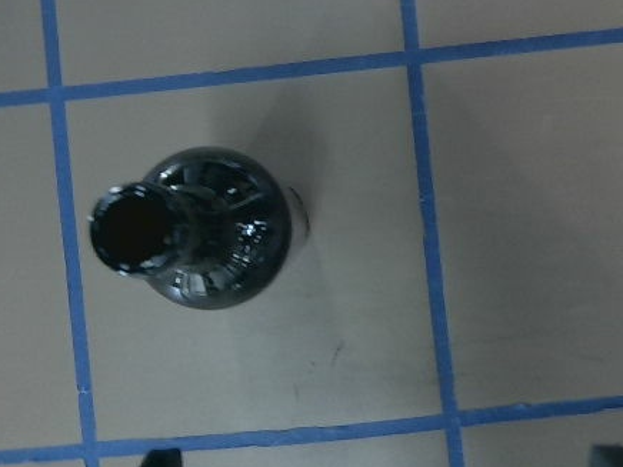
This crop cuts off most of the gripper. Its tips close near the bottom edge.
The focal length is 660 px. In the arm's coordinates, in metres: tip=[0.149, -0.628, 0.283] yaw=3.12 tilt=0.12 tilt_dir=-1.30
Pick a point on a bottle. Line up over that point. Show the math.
Bottle: pixel (206, 229)
Where the gripper would land: (363, 313)
Offset right in the image ≈ -0.056 m
Offset up in the image ≈ 0.057 m
Image right, in the arm's axes = (cos(yaw), sin(yaw)) = (cos(3.12), sin(3.12)) = (-1.000, 0.022)
Image up, in the arm's axes = (-sin(yaw), cos(yaw)) = (-0.022, -1.000)
Move = offset right × image right + offset up × image up = -0.056 × (-1.000, 0.022) + 0.057 × (-0.022, -1.000) = (0.055, -0.058) m
New position = tip + move = (0.149, -0.628) + (0.055, -0.058) = (0.204, -0.686) m
Length of the move = √(0.055² + (-0.058)²) = 0.080 m
Lined up to begin with (within 0.02 m)? 0.080 ≥ 0.02, so no
